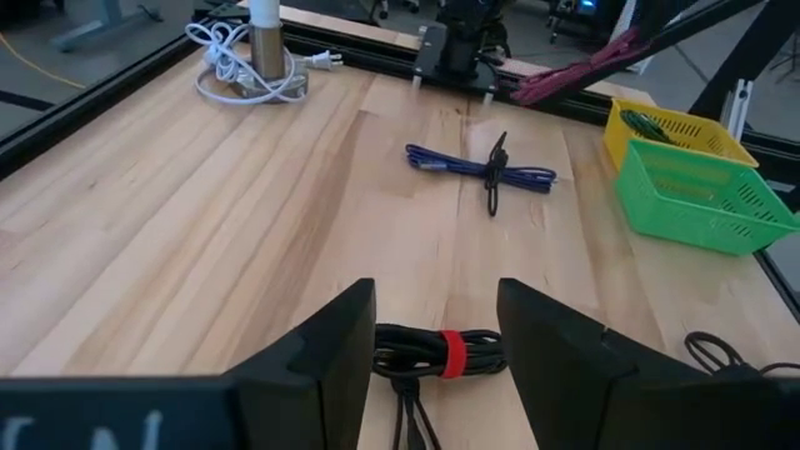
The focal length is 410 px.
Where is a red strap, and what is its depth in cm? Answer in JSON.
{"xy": [456, 348], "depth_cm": 25.9}
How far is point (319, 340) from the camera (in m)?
0.069
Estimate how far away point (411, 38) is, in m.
0.710
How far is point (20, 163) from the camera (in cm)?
35.1
